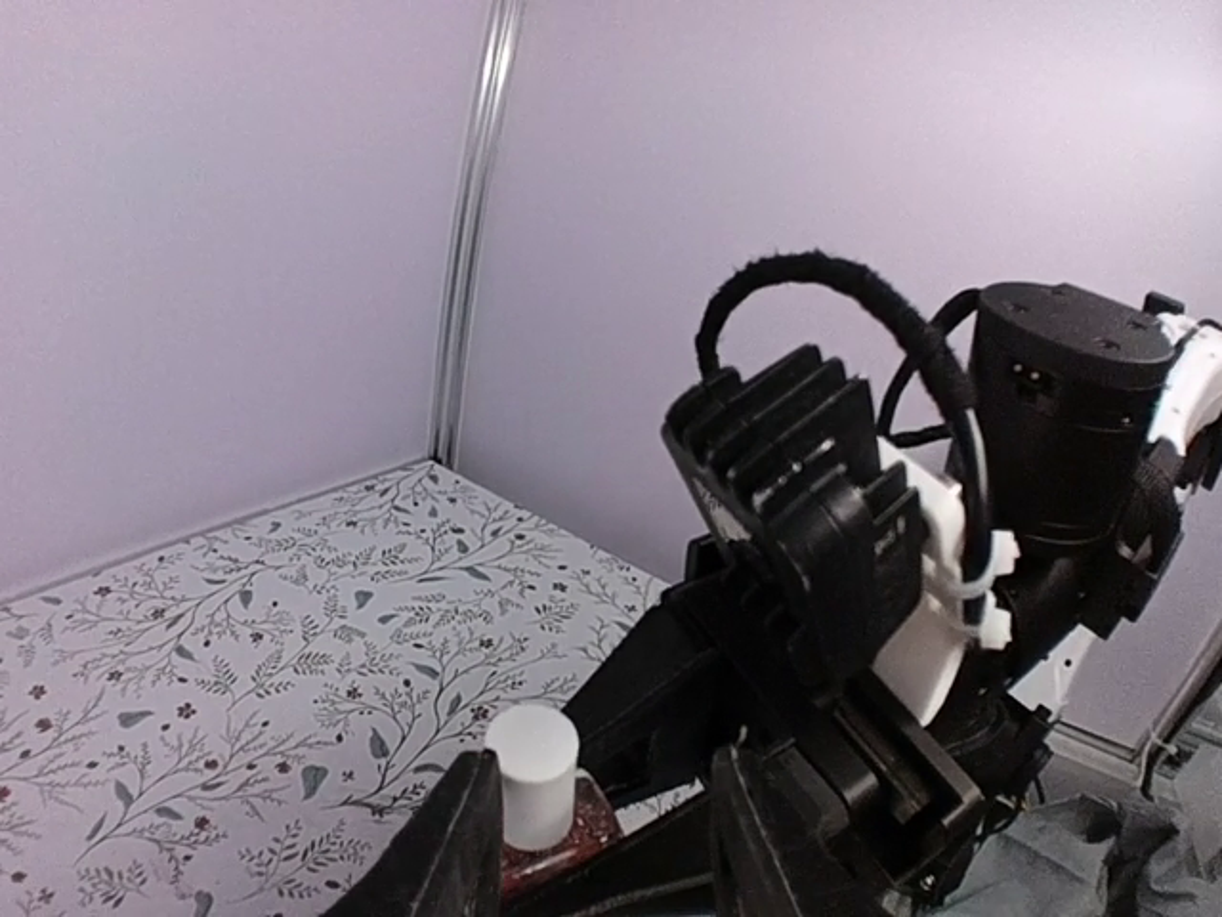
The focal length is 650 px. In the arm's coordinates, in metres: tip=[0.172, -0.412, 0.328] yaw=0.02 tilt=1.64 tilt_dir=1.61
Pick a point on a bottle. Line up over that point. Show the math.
Bottle: pixel (558, 812)
Spot straight below the gripper: (565, 895)
Gap right in the image ≈ -0.006 m
Gap up in the image ≈ 0.003 m
Image right, in the arm's axes = (cos(yaw), sin(yaw)) = (cos(0.02), sin(0.02)) = (1.000, 0.020)
Image up, in the arm's axes = (-sin(yaw), cos(yaw)) = (-0.020, 1.000)
Move = gap right · image right + gap up · image up = -0.006 · (1.000, 0.020) + 0.003 · (-0.020, 1.000) = (-0.006, 0.003) m
Target = tip + move = (0.172, -0.412) + (-0.006, 0.003) = (0.166, -0.409) m
Distance to move = √((-0.006)² + 0.003²) = 0.007 m
Already lined up (within 0.02 m)? 0.007 < 0.02, so yes
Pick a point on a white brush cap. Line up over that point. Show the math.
White brush cap: pixel (531, 736)
Spot straight below the gripper: (565, 895)
Gap right in the image ≈ -0.013 m
Gap up in the image ≈ 0.006 m
Image right, in the arm's axes = (cos(yaw), sin(yaw)) = (cos(0.02), sin(0.02)) = (1.000, 0.020)
Image up, in the arm's axes = (-sin(yaw), cos(yaw)) = (-0.020, 1.000)
Move = gap right · image right + gap up · image up = -0.013 · (1.000, 0.020) + 0.006 · (-0.020, 1.000) = (-0.013, 0.006) m
Target = tip + move = (0.172, -0.412) + (-0.013, 0.006) = (0.159, -0.406) m
Distance to move = √((-0.013)² + 0.006²) = 0.014 m
Already lined up (within 0.02 m)? 0.014 < 0.02, so yes
